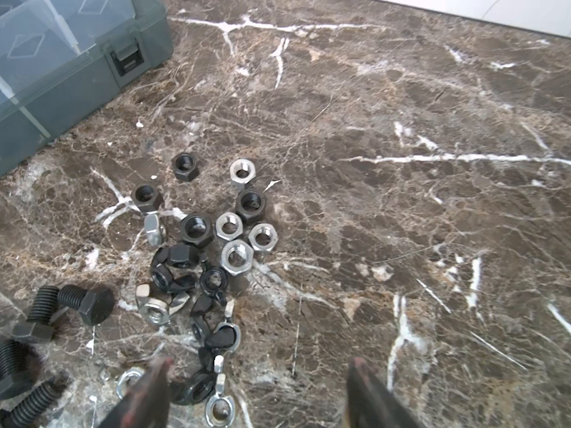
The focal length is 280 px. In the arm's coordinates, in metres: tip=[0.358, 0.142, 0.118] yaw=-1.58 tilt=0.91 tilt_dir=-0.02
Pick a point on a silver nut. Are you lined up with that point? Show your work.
Silver nut: pixel (242, 169)
Spot straight below the gripper: (255, 370)
Gap right in the picture ≈ -0.012 m
Gap up in the picture ≈ 0.146 m
Picture right, in the arm's axes = (cos(yaw), sin(yaw)) = (cos(-1.58), sin(-1.58)) = (-0.009, -1.000)
Picture up, in the arm's axes = (-sin(yaw), cos(yaw)) = (1.000, -0.009)
Move = gap right × picture right + gap up × picture up = -0.012 × (-0.009, -1.000) + 0.146 × (1.000, -0.009) = (0.146, 0.011) m
Target = tip + move = (0.358, 0.142) + (0.146, 0.011) = (0.504, 0.153) m
Distance to move = √(0.146² + 0.011²) = 0.146 m
Lined up (within 0.02 m)? 0.146 ≥ 0.02, so no
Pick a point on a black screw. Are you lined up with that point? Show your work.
Black screw: pixel (14, 383)
Spot straight below the gripper: (255, 370)
Gap right in the picture ≈ -0.148 m
Gap up in the picture ≈ -0.007 m
Picture right, in the arm's axes = (cos(yaw), sin(yaw)) = (cos(-1.58), sin(-1.58)) = (-0.009, -1.000)
Picture up, in the arm's axes = (-sin(yaw), cos(yaw)) = (1.000, -0.009)
Move = gap right × picture right + gap up × picture up = -0.148 × (-0.009, -1.000) + (-0.007) × (1.000, -0.009) = (-0.006, 0.148) m
Target = tip + move = (0.358, 0.142) + (-0.006, 0.148) = (0.352, 0.290) m
Distance to move = √((-0.006)² + 0.148²) = 0.148 m
Lined up (within 0.02 m)? 0.148 ≥ 0.02, so no
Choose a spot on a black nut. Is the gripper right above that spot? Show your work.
Black nut: pixel (250, 206)
Spot straight below the gripper: (255, 370)
Gap right in the picture ≈ -0.005 m
Gap up in the picture ≈ 0.114 m
Picture right, in the arm's axes = (cos(yaw), sin(yaw)) = (cos(-1.58), sin(-1.58)) = (-0.009, -1.000)
Picture up, in the arm's axes = (-sin(yaw), cos(yaw)) = (1.000, -0.009)
Move = gap right × picture right + gap up × picture up = -0.005 × (-0.009, -1.000) + 0.114 × (1.000, -0.009) = (0.114, 0.004) m
Target = tip + move = (0.358, 0.142) + (0.114, 0.004) = (0.472, 0.146) m
Distance to move = √(0.114² + 0.004²) = 0.114 m
Lined up (within 0.02 m)? 0.114 ≥ 0.02, so no
